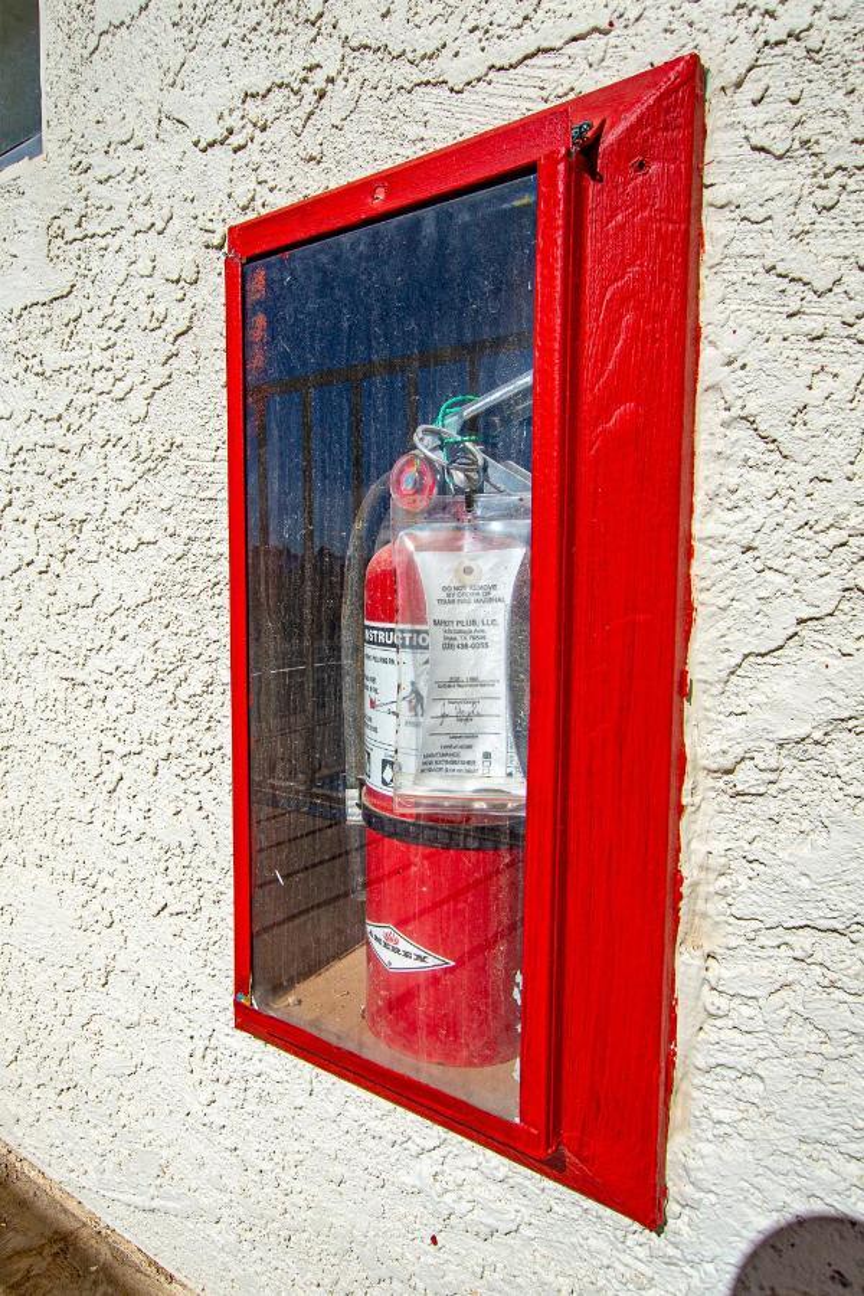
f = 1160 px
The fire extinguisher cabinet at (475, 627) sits 0.813 m from the camera.
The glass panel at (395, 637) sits 0.863 m from the camera.
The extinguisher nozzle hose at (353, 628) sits 0.938 m from the camera.
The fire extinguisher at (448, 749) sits 0.835 m from the camera.
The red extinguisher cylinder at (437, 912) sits 0.866 m from the camera.
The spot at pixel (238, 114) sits 0.920 m from the camera.
